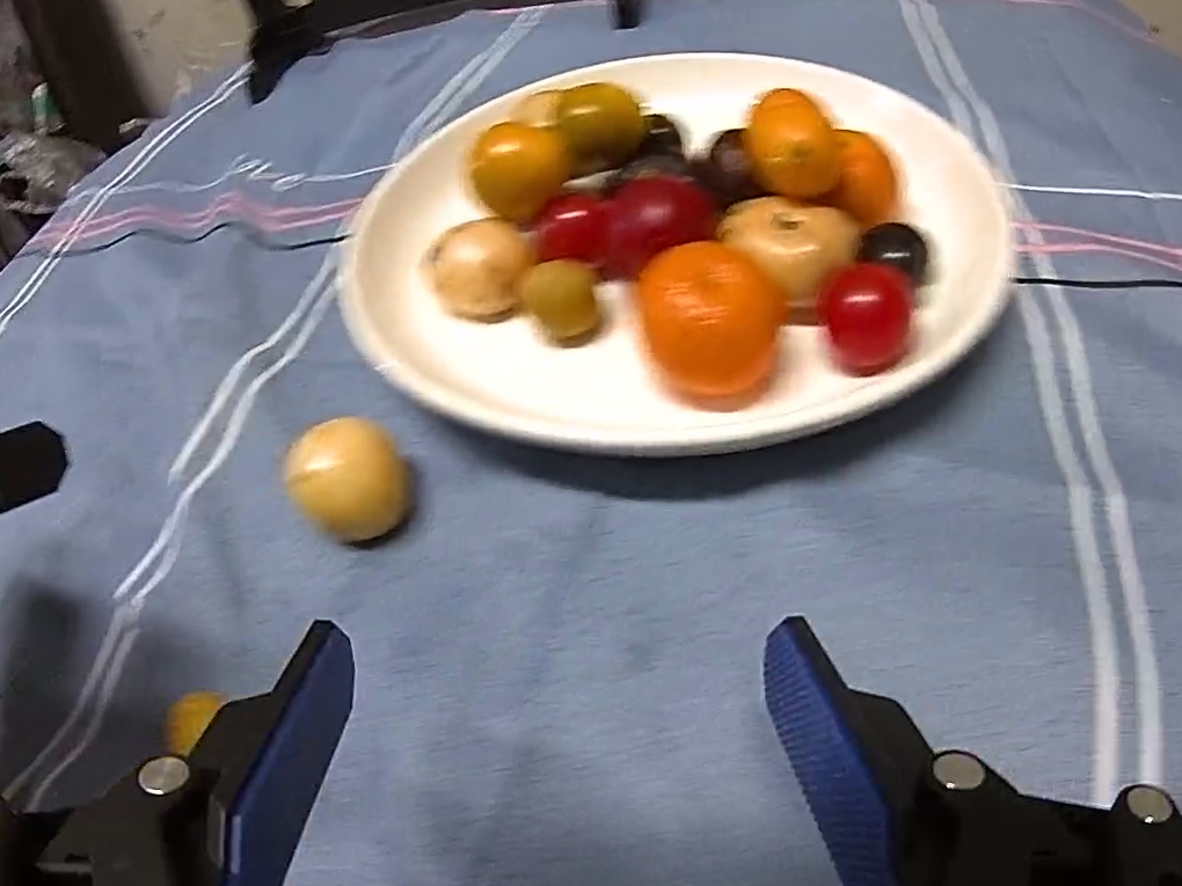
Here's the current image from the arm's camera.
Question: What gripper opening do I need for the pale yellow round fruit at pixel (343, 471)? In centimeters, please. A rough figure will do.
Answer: About 3 cm

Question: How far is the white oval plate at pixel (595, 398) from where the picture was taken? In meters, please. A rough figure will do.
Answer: About 0.23 m

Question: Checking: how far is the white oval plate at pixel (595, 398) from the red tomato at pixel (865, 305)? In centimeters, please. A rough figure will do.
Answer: About 9 cm

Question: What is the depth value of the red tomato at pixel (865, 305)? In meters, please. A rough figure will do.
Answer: About 0.20 m

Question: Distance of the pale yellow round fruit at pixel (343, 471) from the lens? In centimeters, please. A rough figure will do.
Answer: About 20 cm

